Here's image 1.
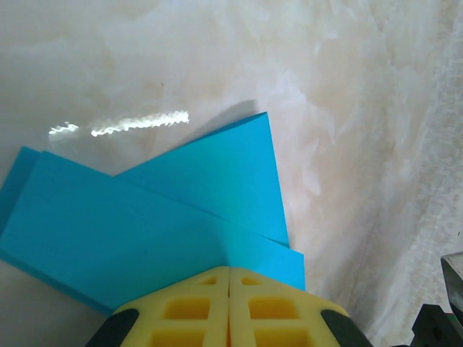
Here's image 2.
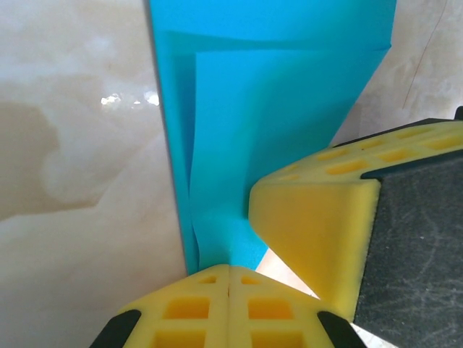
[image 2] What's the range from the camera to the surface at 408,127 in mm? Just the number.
103
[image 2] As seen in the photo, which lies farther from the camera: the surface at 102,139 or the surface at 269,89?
surface at 269,89
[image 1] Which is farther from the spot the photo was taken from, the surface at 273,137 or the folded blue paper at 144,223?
surface at 273,137
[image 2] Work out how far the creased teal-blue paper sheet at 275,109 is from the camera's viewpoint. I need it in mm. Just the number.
91
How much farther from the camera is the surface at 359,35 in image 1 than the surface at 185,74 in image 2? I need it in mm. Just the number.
52
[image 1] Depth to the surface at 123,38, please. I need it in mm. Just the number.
60
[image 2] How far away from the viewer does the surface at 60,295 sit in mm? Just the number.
68
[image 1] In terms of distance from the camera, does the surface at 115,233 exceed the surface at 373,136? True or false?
False
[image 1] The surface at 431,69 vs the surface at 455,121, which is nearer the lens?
surface at 431,69
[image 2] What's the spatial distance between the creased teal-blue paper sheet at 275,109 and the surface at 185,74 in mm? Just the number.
33
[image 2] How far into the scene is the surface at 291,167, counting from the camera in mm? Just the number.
94
